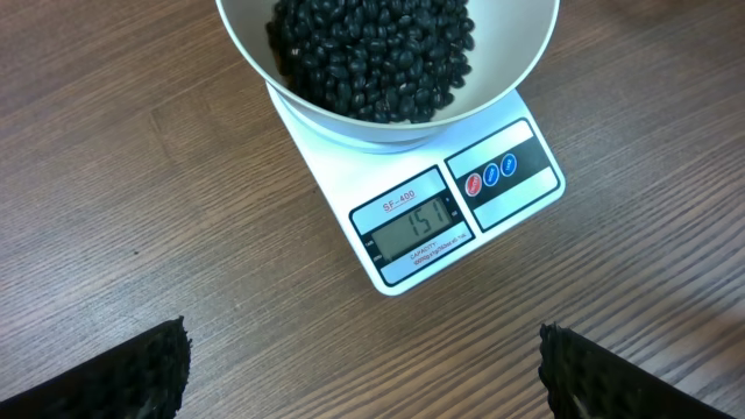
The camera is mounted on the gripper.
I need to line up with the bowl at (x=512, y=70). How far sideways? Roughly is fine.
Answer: About 71 mm to the right, I think.
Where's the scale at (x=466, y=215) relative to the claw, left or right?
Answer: Easy: right.
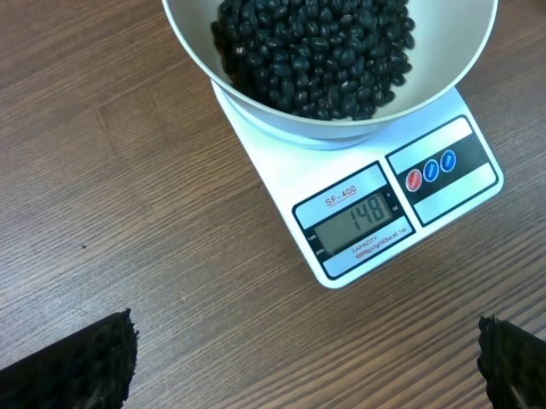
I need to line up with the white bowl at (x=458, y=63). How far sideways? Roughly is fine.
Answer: About 73 mm to the right, I think.
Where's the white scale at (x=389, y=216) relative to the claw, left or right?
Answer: Easy: right.
